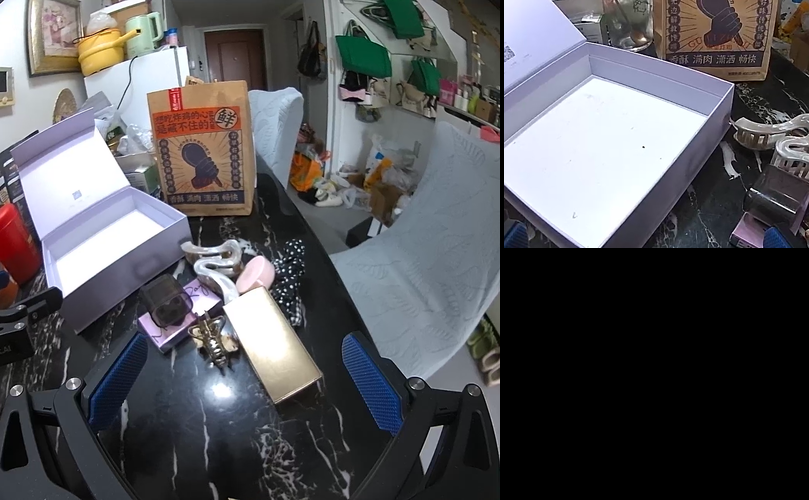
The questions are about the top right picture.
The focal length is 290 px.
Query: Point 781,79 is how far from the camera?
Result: 15.9 in
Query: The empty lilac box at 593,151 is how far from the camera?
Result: 12.0 in
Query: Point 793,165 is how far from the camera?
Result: 10.1 in
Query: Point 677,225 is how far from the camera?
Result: 9.4 in
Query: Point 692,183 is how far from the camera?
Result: 10.8 in
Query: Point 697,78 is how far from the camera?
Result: 12.5 in
